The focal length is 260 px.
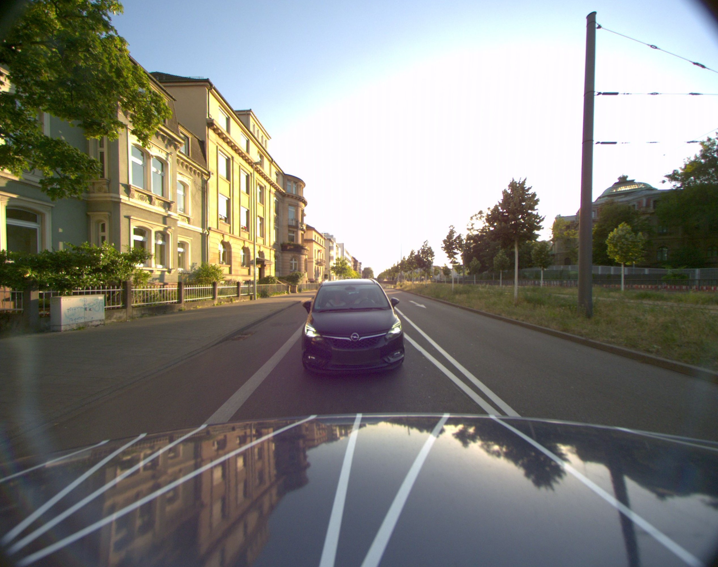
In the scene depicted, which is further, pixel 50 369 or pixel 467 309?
pixel 467 309

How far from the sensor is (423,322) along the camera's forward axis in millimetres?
9992

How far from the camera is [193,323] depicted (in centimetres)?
977

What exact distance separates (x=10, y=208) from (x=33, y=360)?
7.85 meters

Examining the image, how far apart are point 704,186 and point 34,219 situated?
7448 cm

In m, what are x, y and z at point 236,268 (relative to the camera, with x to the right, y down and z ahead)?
(-11.18, -1.33, 23.61)

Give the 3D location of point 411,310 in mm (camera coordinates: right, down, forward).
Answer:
(2754, 1426, 13371)

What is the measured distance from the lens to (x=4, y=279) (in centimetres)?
644

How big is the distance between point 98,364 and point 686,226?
7815 centimetres

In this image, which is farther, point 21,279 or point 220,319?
point 220,319

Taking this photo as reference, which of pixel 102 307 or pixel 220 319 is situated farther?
pixel 220 319

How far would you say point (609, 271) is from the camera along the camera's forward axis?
44.6m

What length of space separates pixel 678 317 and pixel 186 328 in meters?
15.4

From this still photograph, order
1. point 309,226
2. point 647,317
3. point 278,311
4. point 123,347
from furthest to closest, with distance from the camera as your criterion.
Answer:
point 309,226, point 278,311, point 647,317, point 123,347

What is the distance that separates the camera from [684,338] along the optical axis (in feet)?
18.9

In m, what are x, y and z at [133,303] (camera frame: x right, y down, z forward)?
(-9.33, 0.85, 10.76)

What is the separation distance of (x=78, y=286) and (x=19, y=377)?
4118mm

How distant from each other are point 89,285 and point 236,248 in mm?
16582

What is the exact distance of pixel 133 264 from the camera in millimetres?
9143

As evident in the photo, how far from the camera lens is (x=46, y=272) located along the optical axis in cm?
701

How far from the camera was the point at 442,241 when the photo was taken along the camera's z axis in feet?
72.6

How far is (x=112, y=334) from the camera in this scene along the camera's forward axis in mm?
7639

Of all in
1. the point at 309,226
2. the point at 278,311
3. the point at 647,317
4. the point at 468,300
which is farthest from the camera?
the point at 309,226
